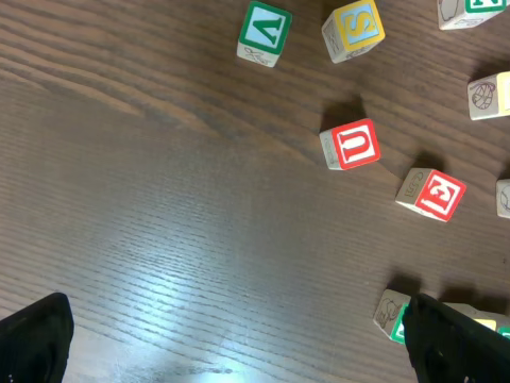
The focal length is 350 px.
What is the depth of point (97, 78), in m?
0.261
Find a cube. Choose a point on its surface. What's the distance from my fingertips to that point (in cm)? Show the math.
Where the fingertips would meet: pixel (232, 314), depth ≈ 9.5 cm
Cube: pixel (267, 25), depth ≈ 23.2 cm
Forward = object depth - fingertip depth = 23.2 - 9.5 = 13.7 cm
Right of the fingertips ≈ 2.2 cm
Down from the fingertips ≈ -14.6 cm
Total distance = sqrt(forward^2 + right^2 + down^2) = sqrt(13.7^2 + 2.2^2 + (-14.6)^2) = 20.1 cm
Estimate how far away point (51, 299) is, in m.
0.090
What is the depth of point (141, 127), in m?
0.265
